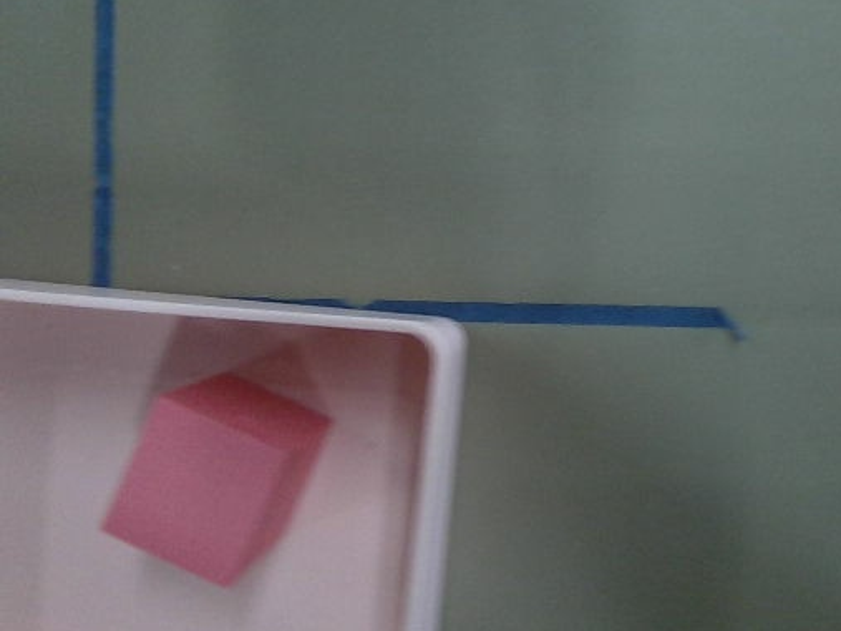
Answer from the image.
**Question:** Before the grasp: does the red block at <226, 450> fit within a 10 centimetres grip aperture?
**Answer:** Yes

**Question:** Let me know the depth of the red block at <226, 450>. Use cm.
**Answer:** 31.6 centimetres

